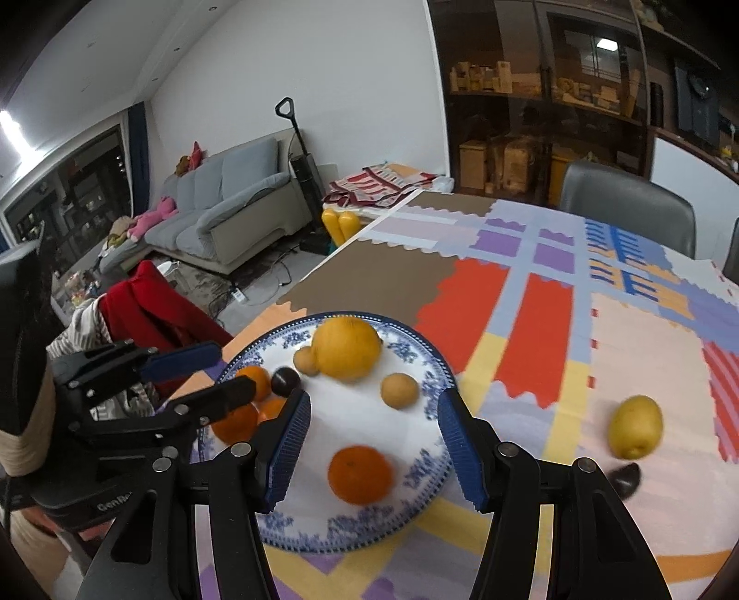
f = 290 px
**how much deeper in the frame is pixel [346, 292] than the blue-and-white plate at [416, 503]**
The depth gap between the blue-and-white plate at [416, 503] and the farther pixel [346, 292] is 18.4 centimetres.

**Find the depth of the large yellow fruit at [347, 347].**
The distance between the camera and the large yellow fruit at [347, 347] comes out to 20.0 centimetres.

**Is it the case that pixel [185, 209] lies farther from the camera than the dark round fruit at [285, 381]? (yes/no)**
yes

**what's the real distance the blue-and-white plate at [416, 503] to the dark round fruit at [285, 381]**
The blue-and-white plate at [416, 503] and the dark round fruit at [285, 381] are 13.3 centimetres apart.

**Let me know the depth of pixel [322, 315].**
Measured from the camera, pixel [322, 315] is 28.1 centimetres away.

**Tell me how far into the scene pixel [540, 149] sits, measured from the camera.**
From where the picture was taken, pixel [540, 149] is about 85.4 centimetres away.

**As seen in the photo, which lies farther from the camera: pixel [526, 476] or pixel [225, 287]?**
Measured from the camera, the farther of pixel [526, 476] and pixel [225, 287] is pixel [225, 287].

